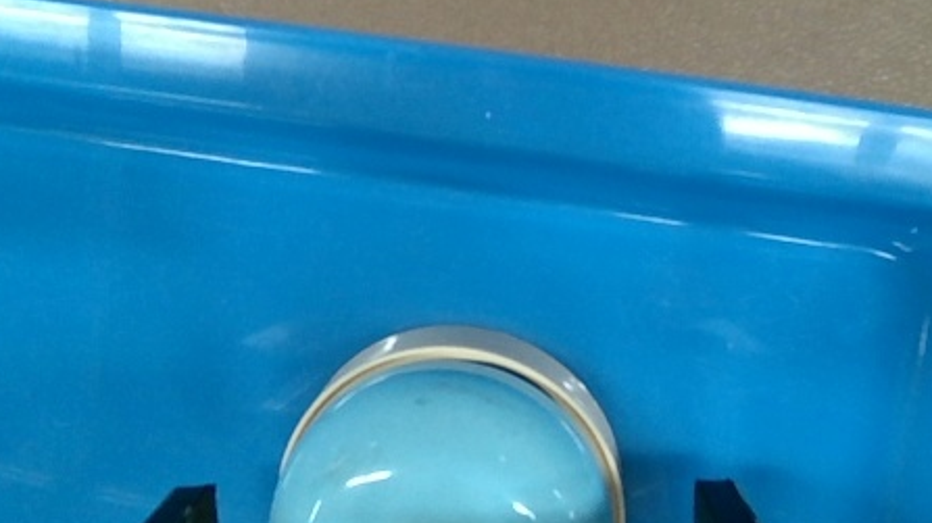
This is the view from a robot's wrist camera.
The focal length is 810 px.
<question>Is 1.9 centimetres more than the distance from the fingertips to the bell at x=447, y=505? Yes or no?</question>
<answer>no</answer>
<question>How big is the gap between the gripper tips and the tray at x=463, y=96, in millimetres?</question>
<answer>88</answer>
